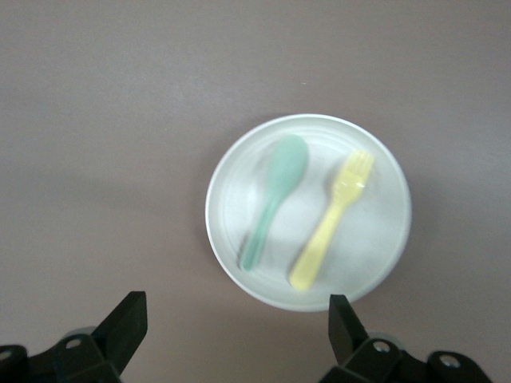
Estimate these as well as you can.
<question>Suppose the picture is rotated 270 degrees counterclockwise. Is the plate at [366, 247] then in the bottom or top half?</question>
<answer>Bottom</answer>
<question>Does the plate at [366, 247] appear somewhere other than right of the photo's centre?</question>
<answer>No</answer>
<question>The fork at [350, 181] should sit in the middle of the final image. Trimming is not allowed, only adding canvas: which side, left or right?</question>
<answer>Right</answer>
